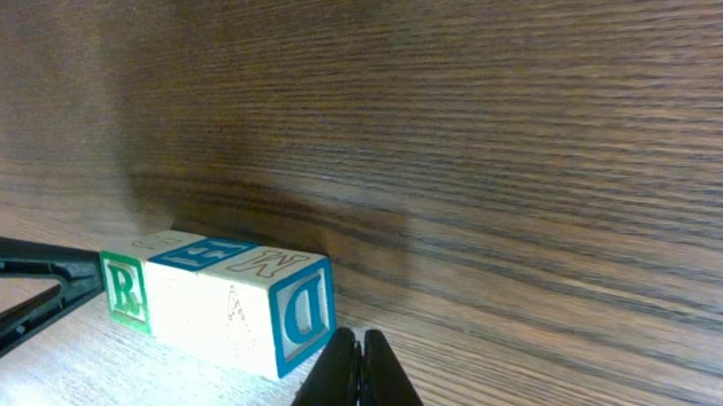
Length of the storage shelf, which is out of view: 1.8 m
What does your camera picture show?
It shows a few letter blocks lined up on a wood-grain surface, with black gripper parts beside them.

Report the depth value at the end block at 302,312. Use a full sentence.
The z-distance from the camera to the end block at 302,312 is 131 millimetres.

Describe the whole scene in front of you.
A short row of letter blocks sits on a brown wood-grain surface, toward the lower left of the view. Black gripper parts reach in from the left edge and the bottom edge, close to the blocks. The rest of the surface in view is bare.

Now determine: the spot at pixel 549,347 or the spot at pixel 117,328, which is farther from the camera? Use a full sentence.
Measured from the camera, the farther of the spot at pixel 549,347 and the spot at pixel 117,328 is the spot at pixel 117,328.

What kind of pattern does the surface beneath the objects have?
It has a streaky wood grain of dark and lighter brown lines.

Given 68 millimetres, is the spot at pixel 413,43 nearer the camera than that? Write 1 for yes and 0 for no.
0

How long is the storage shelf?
The storage shelf is 1.8 m long.

